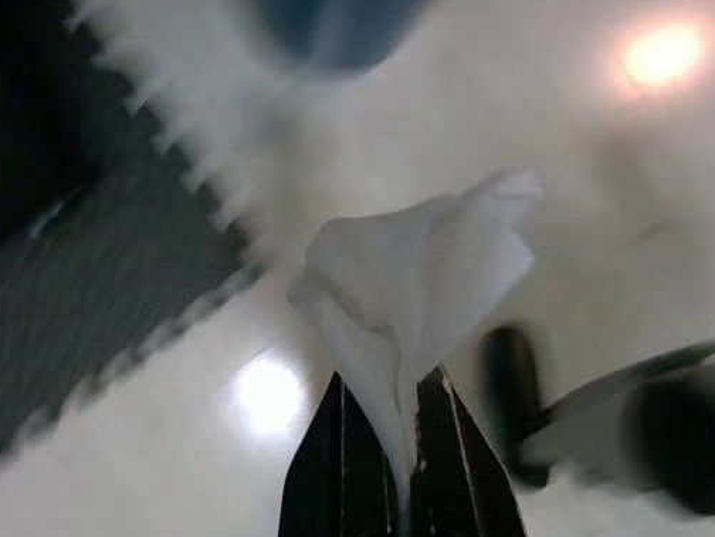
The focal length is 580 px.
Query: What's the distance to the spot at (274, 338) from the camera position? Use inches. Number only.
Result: 25.6
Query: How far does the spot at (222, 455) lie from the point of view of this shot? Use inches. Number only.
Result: 24.5
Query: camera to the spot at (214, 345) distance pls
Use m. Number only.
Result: 0.641
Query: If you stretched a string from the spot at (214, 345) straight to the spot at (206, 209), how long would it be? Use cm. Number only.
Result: 15.4
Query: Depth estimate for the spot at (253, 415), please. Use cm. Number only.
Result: 63.3
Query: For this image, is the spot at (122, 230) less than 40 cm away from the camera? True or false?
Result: False
